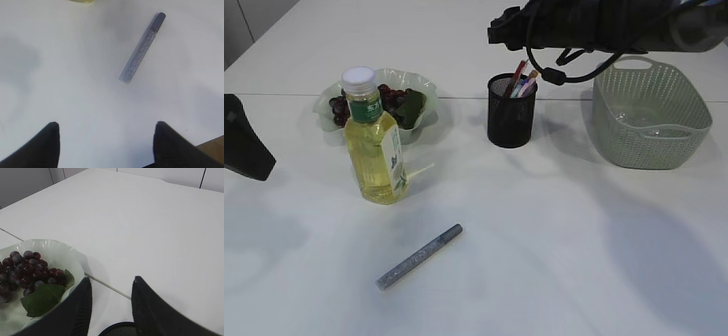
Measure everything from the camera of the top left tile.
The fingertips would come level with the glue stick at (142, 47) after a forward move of 23.5 centimeters.
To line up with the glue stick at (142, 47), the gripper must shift right.
